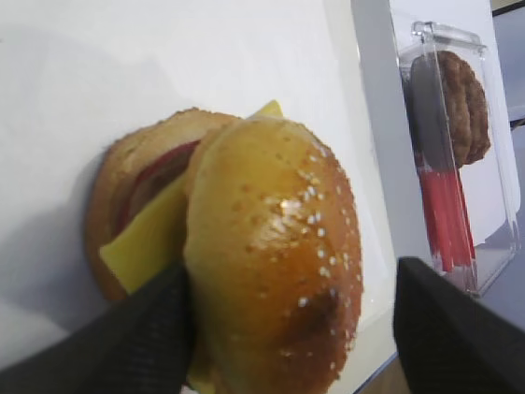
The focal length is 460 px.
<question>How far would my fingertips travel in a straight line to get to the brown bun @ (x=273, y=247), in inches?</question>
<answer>approx. 0.8 inches</answer>
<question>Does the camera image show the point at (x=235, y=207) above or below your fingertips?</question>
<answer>above</answer>
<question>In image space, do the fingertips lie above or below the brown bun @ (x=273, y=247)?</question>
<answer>below</answer>
